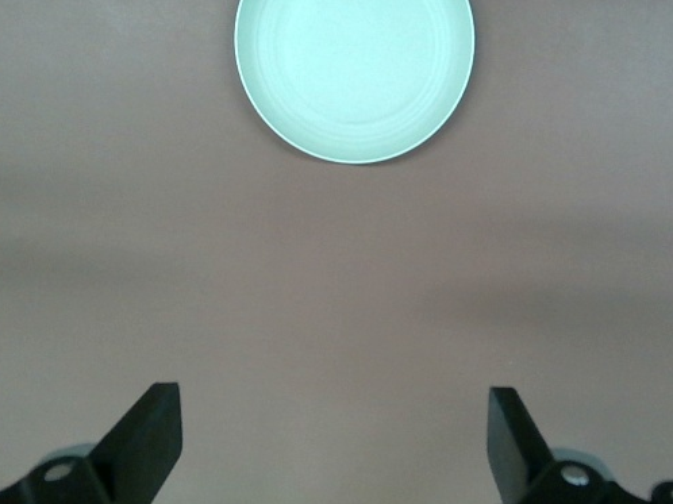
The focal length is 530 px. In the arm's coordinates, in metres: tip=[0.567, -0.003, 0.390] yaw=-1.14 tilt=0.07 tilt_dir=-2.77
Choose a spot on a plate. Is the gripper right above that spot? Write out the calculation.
Plate: pixel (357, 30)
Going straight down, the gripper lands at: (361, 194)
Gap right in the picture ≈ -0.001 m
Gap up in the picture ≈ 0.162 m
Picture right, in the arm's axes = (cos(yaw), sin(yaw)) = (cos(-1.14), sin(-1.14)) = (0.418, -0.909)
Picture up, in the arm's axes = (-sin(yaw), cos(yaw)) = (0.909, 0.418)
Move = gap right · picture right + gap up · picture up = -0.001 · (0.418, -0.909) + 0.162 · (0.909, 0.418) = (0.147, 0.069) m
New position = tip + move = (0.567, -0.003) + (0.147, 0.069) = (0.714, 0.066) m
Length of the move = √(0.147² + 0.069²) = 0.162 m
Lined up (within 0.02 m)? 0.162 ≥ 0.02, so no
